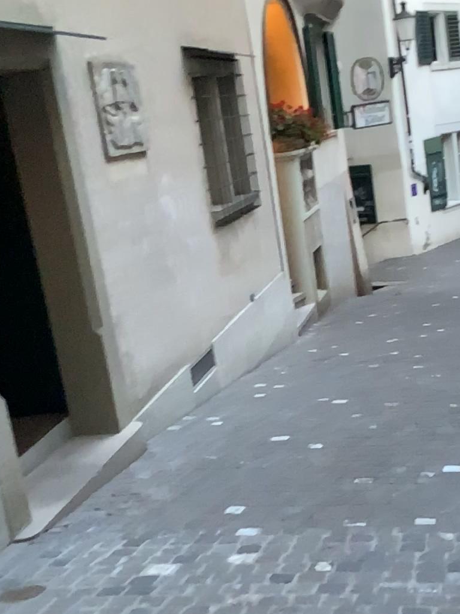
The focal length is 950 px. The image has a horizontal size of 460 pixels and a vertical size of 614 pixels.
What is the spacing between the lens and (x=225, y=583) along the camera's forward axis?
3.52 metres

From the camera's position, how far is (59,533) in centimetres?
438

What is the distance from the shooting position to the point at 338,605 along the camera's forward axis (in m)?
3.20

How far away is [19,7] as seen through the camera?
5.01 m
